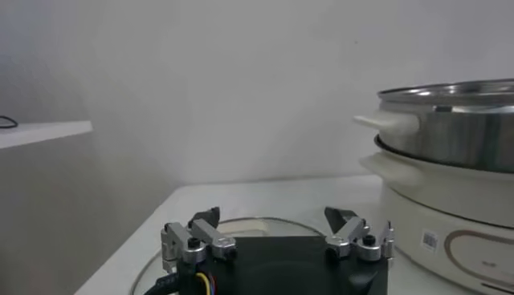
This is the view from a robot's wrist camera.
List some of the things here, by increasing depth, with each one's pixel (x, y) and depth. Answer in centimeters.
- stainless steel steamer pot: [465, 124]; 25.4 cm
- white electric cooker: [445, 165]; 27.3 cm
- white shelf: [26, 133]; 38.3 cm

